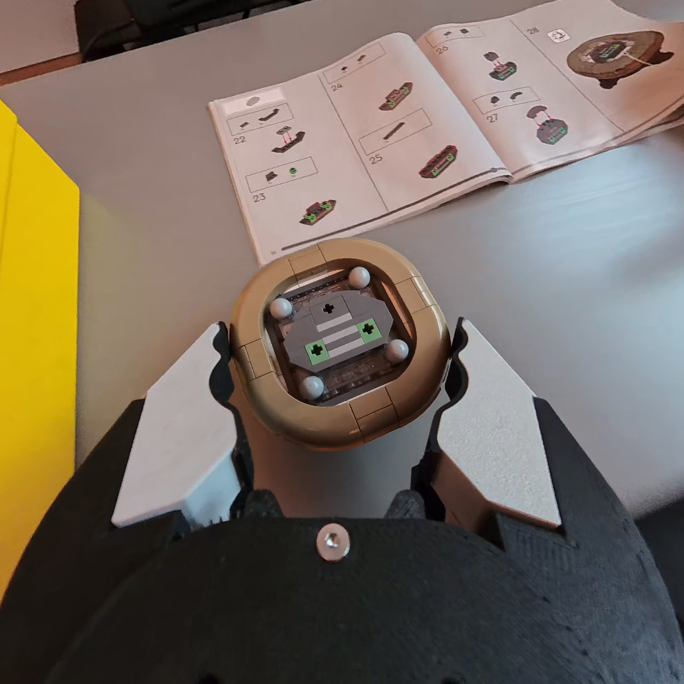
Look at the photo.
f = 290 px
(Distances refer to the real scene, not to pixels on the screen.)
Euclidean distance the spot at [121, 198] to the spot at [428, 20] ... 0.328 meters
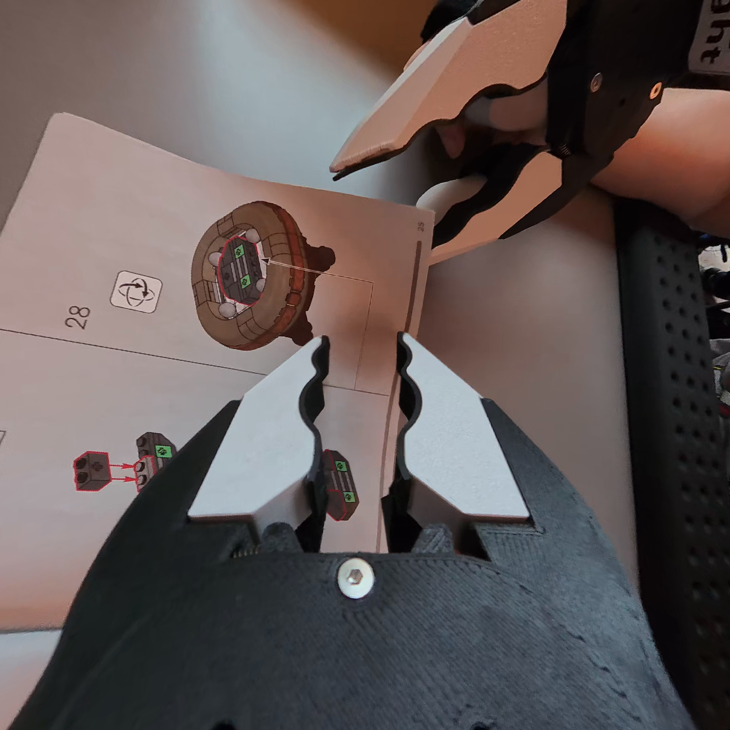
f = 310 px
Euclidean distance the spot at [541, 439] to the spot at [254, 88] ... 0.275 meters
